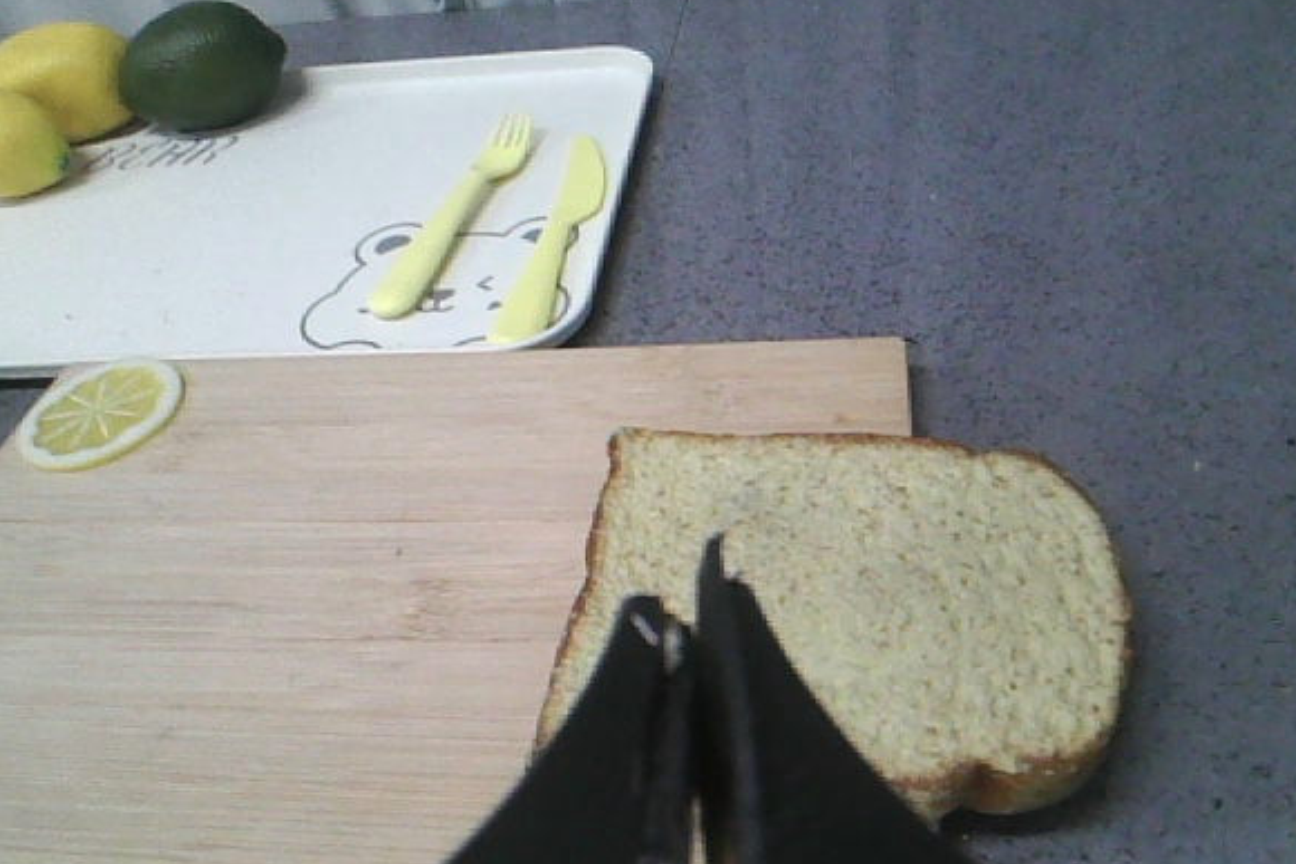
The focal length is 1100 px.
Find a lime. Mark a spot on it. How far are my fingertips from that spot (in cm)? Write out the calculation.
Where the fingertips would meet: pixel (698, 675), depth ≈ 11.7 cm
Lime: pixel (202, 65), depth ≈ 58.2 cm
Forward = object depth − fingertip depth = 58.2 − 11.7 = 46.5 cm
Right of the fingertips ≈ -24.8 cm
Down from the fingertips ≈ -19.4 cm
Straight-line distance = √(forward² + right² + down²) = √(46.5² + (-24.8)² + (-19.4)²) = 56.2 cm
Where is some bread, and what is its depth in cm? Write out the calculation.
Location: (937, 588)
Opposite edges: (589, 561), (1124, 665)
Apparent size = √((1124 − 589)² + (665 − 561)²) = 545 px
True size ≈ 13.9 cm
Distance from the camera = focal length × true size ÷ apparent size = 1100 × 13.9 ÷ 545 = 28.1 cm
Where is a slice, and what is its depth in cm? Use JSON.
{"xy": [92, 416], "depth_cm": 40.5}
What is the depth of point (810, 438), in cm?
33.5
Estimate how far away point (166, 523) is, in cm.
36.4
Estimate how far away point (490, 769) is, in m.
0.281
